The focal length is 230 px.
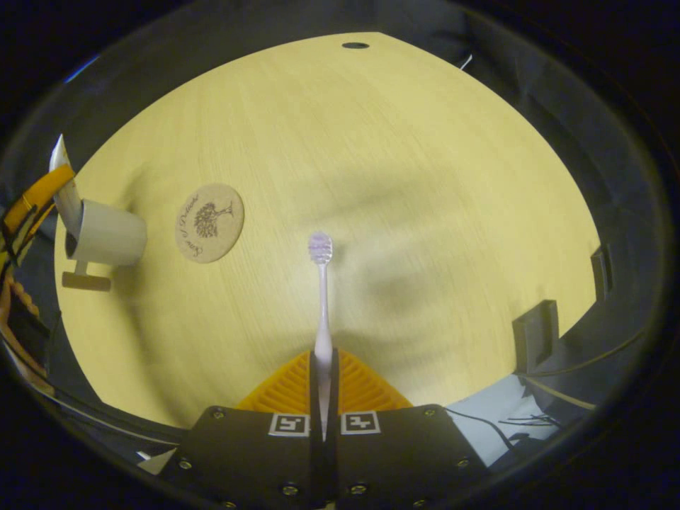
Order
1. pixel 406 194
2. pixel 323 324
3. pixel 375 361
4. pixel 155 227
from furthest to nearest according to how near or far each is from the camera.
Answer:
1. pixel 155 227
2. pixel 406 194
3. pixel 375 361
4. pixel 323 324

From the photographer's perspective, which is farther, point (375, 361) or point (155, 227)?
point (155, 227)

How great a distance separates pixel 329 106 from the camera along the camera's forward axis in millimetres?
217

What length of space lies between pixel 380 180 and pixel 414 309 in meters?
0.132

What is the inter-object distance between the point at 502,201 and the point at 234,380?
1.109ft

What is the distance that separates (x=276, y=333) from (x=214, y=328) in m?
0.068

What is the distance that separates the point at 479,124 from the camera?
0.196m

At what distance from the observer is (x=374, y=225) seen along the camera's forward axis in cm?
19.1

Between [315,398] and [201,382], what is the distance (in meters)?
0.189

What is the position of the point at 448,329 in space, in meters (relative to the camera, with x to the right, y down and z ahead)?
(0.094, 0.071, 0.171)

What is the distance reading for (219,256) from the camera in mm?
197

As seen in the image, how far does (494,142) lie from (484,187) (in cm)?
8.4

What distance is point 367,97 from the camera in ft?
0.705

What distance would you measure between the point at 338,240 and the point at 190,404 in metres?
0.288

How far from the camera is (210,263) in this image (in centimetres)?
19.9

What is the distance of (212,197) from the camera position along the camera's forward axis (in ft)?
0.685

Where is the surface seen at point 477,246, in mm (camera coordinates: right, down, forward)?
(125, -9, 178)

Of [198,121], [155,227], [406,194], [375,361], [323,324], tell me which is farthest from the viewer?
[198,121]

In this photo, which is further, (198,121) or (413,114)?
(198,121)

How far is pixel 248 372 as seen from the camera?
178mm

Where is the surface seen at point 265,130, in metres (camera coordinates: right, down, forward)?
(-0.085, -0.168, 0.221)

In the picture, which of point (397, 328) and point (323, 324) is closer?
point (323, 324)

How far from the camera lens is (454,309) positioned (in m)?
0.173
